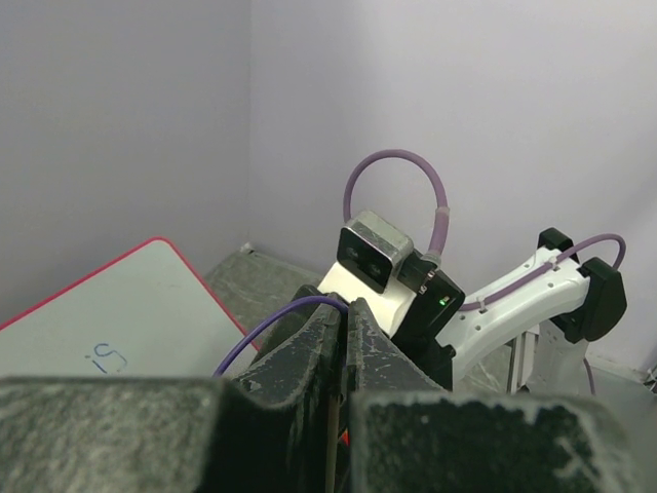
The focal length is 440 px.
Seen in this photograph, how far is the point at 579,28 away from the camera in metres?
0.68

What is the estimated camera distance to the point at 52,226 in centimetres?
65.9

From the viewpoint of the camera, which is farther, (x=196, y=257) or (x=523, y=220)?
(x=196, y=257)

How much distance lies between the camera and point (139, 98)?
2.373 feet

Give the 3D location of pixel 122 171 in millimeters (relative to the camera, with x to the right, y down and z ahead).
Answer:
(-328, -121, 738)

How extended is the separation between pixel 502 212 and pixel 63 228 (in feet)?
2.51

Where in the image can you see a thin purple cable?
(286, 308)

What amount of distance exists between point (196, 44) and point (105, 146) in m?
0.25

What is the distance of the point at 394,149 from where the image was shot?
0.91m

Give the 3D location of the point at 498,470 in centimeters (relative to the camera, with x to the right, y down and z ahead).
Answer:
(1.2, 1.5, 2.9)

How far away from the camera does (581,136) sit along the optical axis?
2.449 feet

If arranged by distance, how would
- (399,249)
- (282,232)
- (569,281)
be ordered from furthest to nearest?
(282,232) > (569,281) > (399,249)

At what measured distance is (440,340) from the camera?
0.41m

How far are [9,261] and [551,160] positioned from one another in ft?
2.85

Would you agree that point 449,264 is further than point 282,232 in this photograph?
No

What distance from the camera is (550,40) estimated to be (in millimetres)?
701

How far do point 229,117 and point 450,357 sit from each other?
740mm

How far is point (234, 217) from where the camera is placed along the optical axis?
1.09 metres
